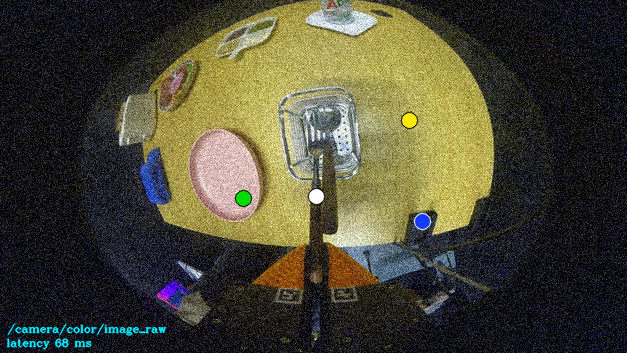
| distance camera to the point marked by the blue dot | 22.8 cm |
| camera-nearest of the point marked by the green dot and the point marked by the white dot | The point marked by the white dot |
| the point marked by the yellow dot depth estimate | 20.3 cm |
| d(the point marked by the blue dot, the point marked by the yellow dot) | 20.1 cm |
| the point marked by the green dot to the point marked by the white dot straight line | 21.8 cm |
